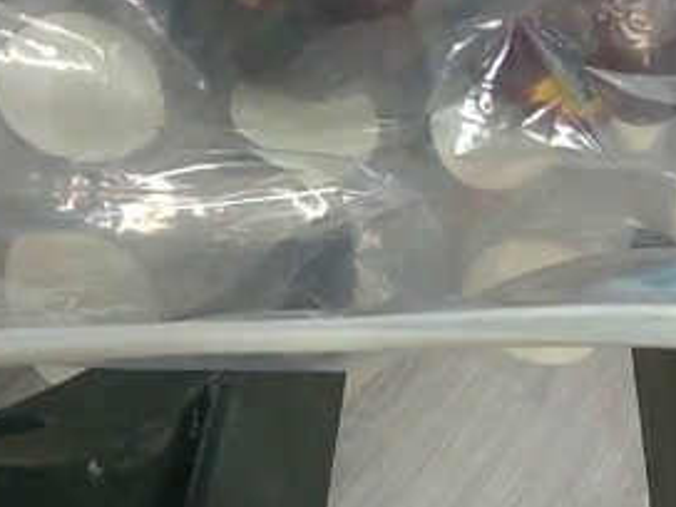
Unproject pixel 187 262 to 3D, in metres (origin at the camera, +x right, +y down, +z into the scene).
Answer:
(-0.027, 0.001, 0.187)

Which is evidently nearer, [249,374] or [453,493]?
[249,374]

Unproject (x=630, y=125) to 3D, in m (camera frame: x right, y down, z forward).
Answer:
(0.055, -0.024, 0.179)

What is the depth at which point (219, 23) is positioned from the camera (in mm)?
182

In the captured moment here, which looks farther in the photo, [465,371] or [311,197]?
[465,371]

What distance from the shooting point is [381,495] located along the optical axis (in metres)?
0.203

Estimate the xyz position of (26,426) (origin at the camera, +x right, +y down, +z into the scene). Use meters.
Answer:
(-0.023, 0.012, 0.079)

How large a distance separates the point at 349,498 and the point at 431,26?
94 millimetres

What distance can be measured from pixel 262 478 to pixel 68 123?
0.103 metres

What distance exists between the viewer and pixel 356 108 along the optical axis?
188 millimetres

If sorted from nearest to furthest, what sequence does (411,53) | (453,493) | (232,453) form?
(232,453) → (411,53) → (453,493)

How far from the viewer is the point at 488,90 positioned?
0.576 ft

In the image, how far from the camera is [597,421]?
9.03 inches

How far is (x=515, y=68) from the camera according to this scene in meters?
0.171

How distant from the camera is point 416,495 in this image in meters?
0.207

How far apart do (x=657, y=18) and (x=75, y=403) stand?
125 millimetres

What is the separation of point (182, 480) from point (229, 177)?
11.7cm

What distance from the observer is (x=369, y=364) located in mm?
203

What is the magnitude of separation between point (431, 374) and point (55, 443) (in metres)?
0.144

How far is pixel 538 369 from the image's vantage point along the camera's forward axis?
0.731 ft

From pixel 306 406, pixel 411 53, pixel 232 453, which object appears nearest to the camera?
pixel 232 453

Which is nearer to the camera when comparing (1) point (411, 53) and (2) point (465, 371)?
(1) point (411, 53)

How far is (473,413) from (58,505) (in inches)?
6.51
